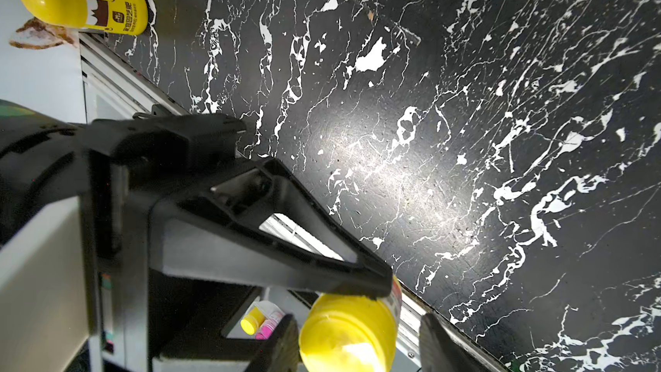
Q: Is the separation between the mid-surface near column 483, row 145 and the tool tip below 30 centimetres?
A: yes
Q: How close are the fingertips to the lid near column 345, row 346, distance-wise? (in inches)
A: 0.4 inches.
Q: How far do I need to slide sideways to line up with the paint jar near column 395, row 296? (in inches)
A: It comes to 0.5 inches right.
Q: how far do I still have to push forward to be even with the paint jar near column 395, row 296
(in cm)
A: 1.2 centimetres ahead.
